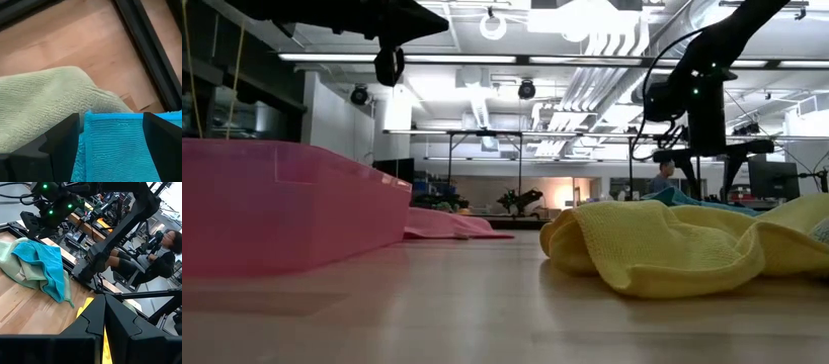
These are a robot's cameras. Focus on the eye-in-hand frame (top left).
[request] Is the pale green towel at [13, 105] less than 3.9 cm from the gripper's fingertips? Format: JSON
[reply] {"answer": false}
